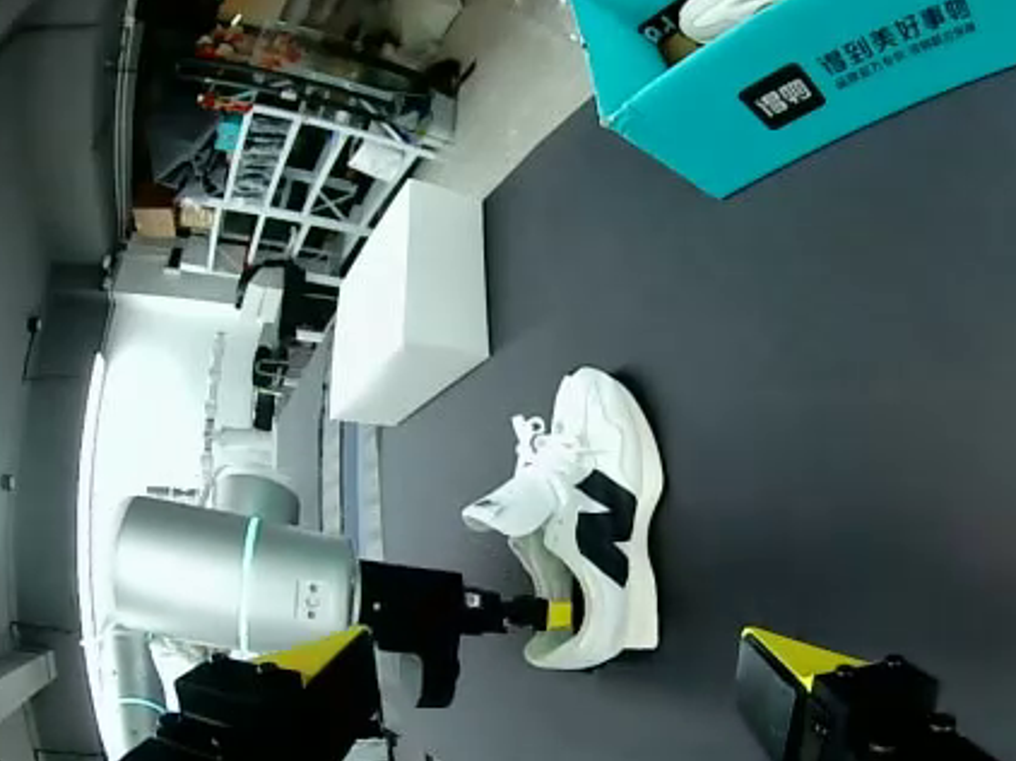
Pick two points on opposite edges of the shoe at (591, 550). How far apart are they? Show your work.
Real span ≈ 23.9 cm
Endpoints: (533, 420), (635, 648)
Apparent span = √((635 - 533)² + (648 - 420)²) = 250 px
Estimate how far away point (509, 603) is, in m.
0.395
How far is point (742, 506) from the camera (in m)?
0.404
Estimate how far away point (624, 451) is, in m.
0.461
